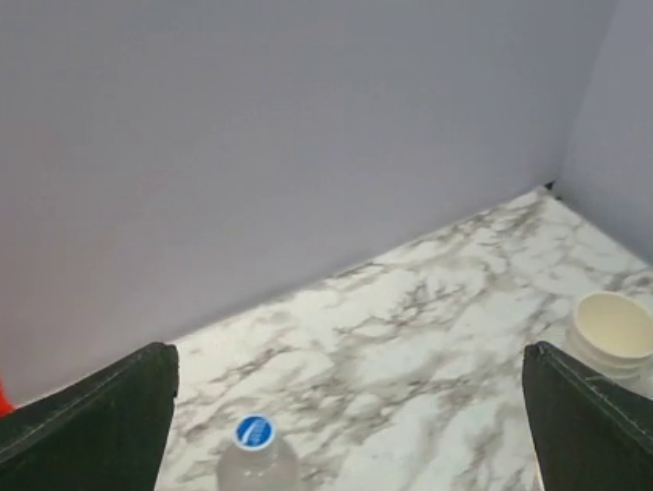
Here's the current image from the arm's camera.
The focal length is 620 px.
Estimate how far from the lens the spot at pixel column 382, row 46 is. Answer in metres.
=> 0.67
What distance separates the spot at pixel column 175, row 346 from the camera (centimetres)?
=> 75
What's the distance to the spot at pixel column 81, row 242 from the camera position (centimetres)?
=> 61
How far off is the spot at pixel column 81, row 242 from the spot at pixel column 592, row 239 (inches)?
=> 28
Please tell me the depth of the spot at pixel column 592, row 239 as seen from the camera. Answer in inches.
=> 36
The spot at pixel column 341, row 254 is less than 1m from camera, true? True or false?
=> true
